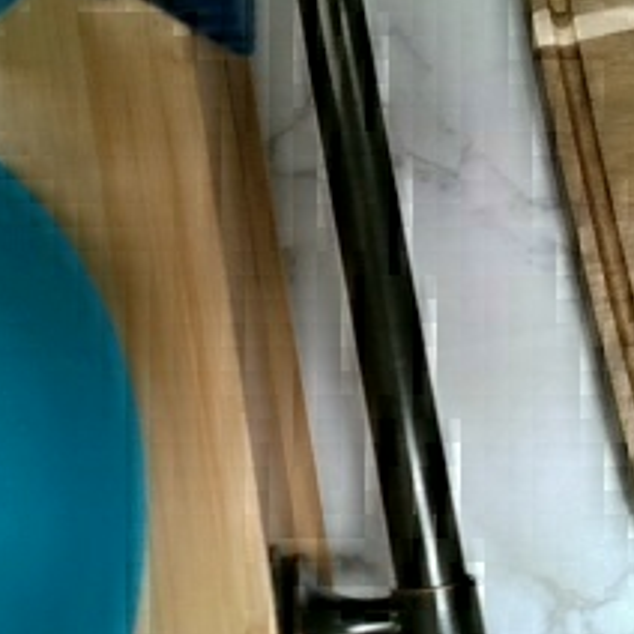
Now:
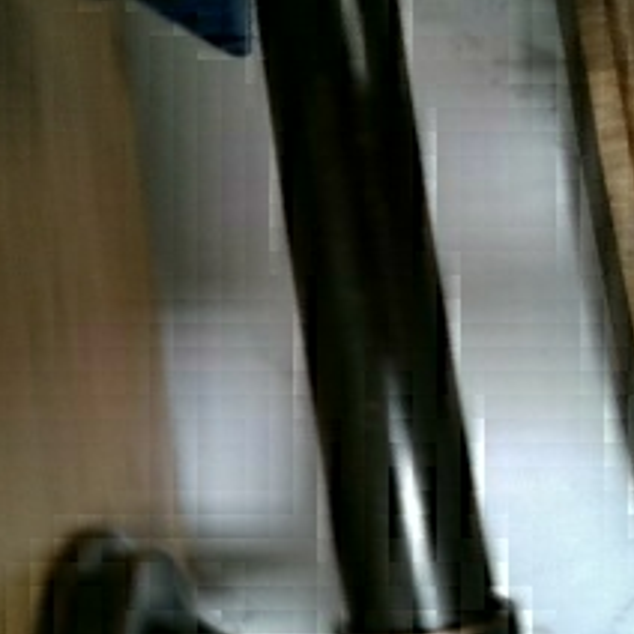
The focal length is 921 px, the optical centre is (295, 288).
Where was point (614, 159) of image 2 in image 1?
[604, 314]
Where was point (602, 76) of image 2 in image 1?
[595, 264]
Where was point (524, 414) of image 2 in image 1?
[557, 462]
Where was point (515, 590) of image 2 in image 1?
[556, 568]
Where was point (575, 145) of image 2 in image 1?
[581, 300]
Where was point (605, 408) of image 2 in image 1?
[606, 462]
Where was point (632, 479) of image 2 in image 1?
[623, 500]
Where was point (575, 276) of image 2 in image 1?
[585, 379]
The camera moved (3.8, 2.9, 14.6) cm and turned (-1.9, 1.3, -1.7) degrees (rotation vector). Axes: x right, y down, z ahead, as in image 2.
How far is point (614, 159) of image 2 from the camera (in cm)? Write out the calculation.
In image 1: (604, 314)
Lens distortion: small
Corrected for the turn = (604, 314) rotated by (1.9, -1.3, 1.7) degrees = (580, 292)
Disparity in y = 292 - 159 = 133 px
Pixels from centre = 292 - 288 = 4 px
Depth = (focal length * move down - pixels from centre * move ahead) / disparity = (921 * 2.9 - 4 * 14.6) / 133 = (2670.9 - 58.4) / 133 = 2612.5 / 133 = 19.6 cm
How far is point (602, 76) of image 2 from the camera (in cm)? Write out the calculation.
In image 1: (595, 264)
Lens distortion: small
Corrected for the turn = (595, 264) rotated by (1.9, -1.3, 1.7) degrees = (573, 242)
Disparity in y = 242 - 76 = 166 px
Pixels from centre = 242 - 288 = -46 px
Depth = (focal length * move down - pixels from centre * move ahead) / disparity = (921 * 2.9 - (-46) * 14.6) / 166 = (2670.9 - (-671.6)) / 166 = 3342.5 / 166 = 20.1 cm
